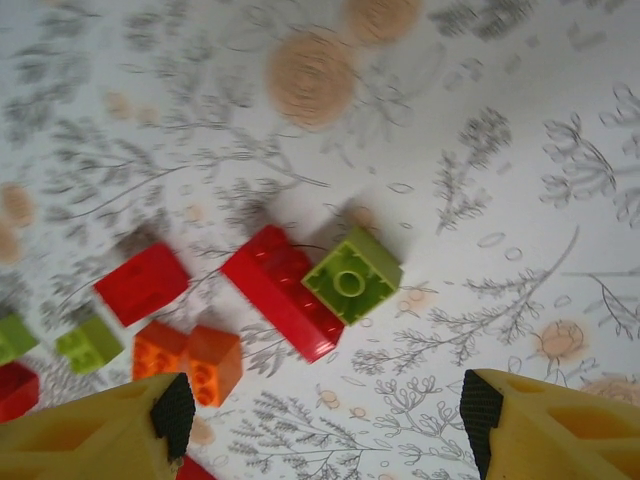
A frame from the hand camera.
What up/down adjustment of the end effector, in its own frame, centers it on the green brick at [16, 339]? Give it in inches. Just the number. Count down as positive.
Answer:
4.8
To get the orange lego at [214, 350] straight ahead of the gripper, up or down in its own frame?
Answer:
down
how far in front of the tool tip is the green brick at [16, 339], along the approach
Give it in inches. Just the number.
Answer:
6.6
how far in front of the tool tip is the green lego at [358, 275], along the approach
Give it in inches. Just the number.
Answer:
3.1
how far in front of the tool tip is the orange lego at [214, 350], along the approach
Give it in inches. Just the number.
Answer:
4.2
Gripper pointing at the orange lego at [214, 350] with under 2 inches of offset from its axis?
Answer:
no
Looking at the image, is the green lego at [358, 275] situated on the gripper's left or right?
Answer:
right
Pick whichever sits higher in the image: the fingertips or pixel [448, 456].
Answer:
the fingertips
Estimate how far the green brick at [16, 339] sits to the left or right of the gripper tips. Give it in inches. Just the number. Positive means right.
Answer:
-9.3
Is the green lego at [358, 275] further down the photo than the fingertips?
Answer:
no
